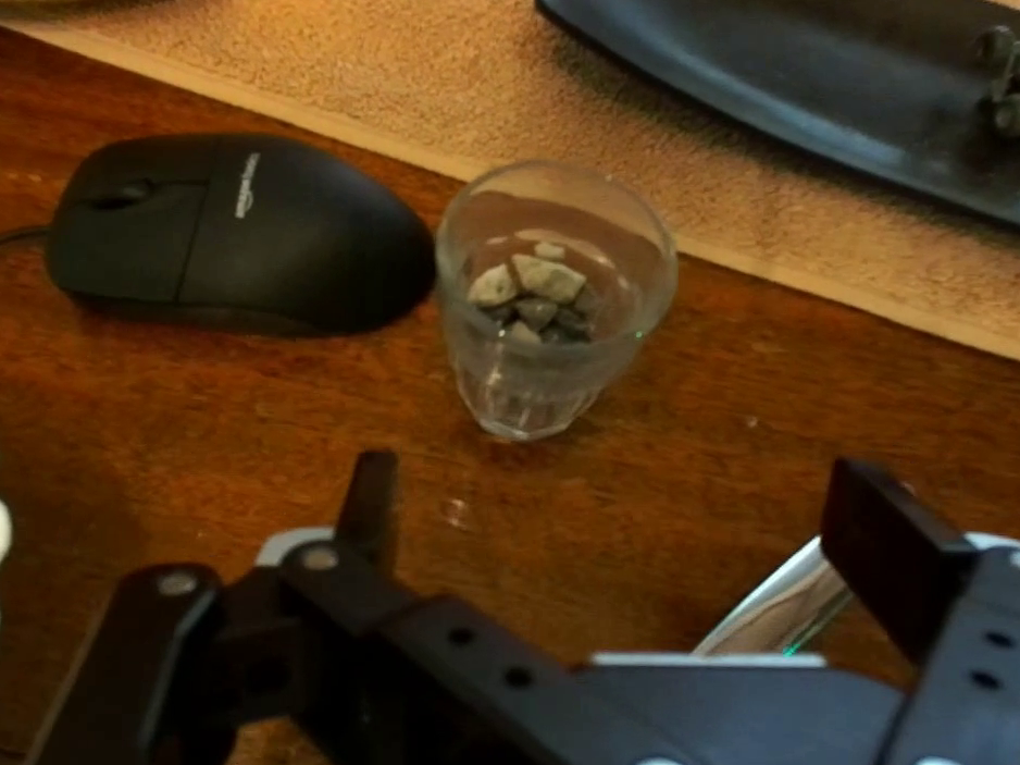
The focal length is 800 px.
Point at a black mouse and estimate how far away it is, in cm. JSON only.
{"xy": [227, 232], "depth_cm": 20.6}
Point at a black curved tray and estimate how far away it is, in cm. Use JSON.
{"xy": [856, 77], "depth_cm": 27.4}
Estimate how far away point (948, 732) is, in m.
0.07
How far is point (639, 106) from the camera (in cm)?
27.0
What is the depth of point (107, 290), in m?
0.21
